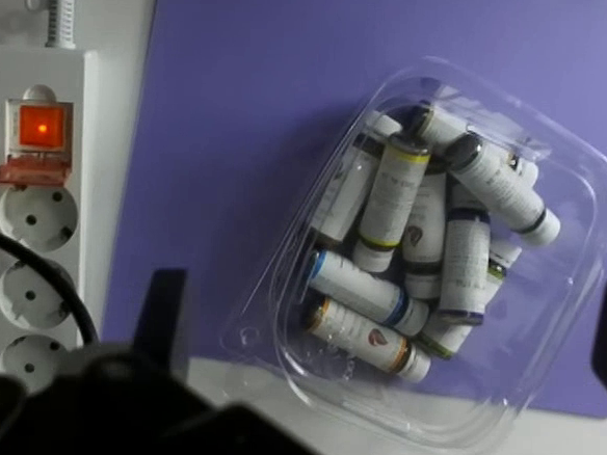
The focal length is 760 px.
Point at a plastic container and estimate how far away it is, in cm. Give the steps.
Pixel: (451, 412)
Endpoints: (348, 420), (527, 105)
Apparent size = √((527 − 348)² + (420 − 105)²) = 362 px
True size ≈ 21.8 cm
Depth = focal length × true size / apparent size = 760 × 21.8 / 362 = 45.8 cm
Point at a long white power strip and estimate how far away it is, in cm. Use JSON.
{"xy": [45, 75], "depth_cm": 37.9}
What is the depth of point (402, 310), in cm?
43.9
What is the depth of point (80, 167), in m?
0.388
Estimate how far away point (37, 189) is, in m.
0.406
